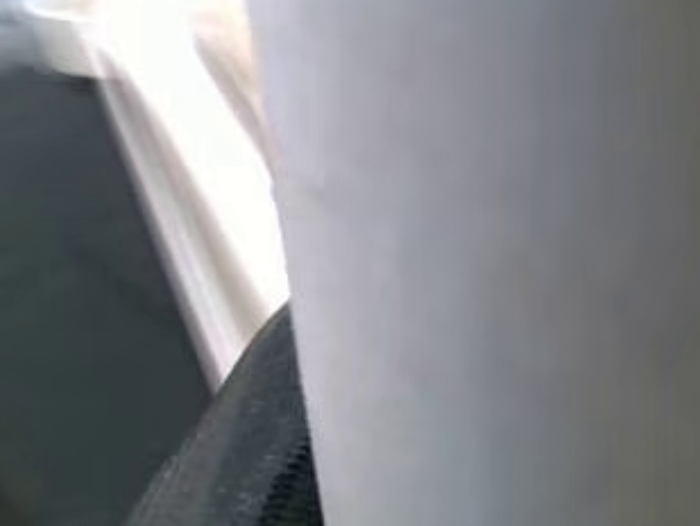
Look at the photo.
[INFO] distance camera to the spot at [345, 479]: 0.056 m
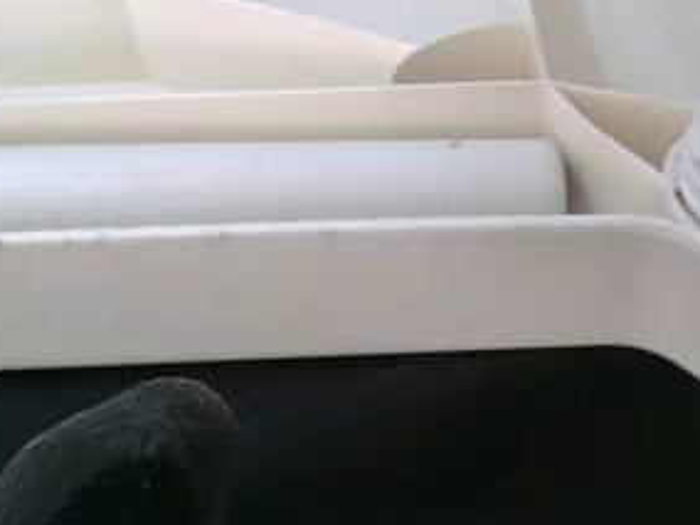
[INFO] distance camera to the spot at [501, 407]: 0.236 m
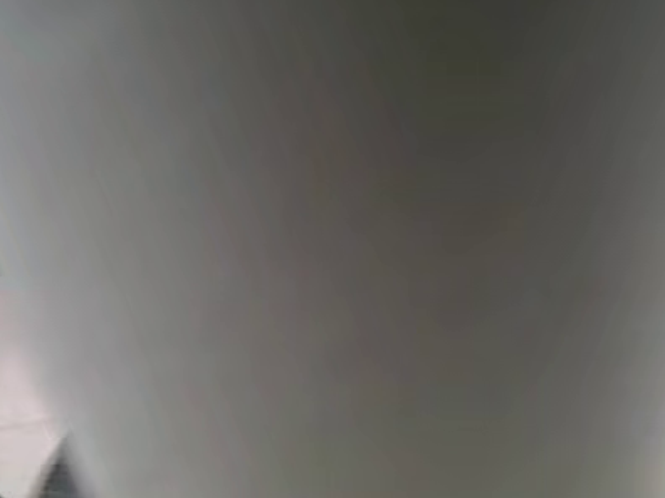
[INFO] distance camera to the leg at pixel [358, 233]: 0.050 m
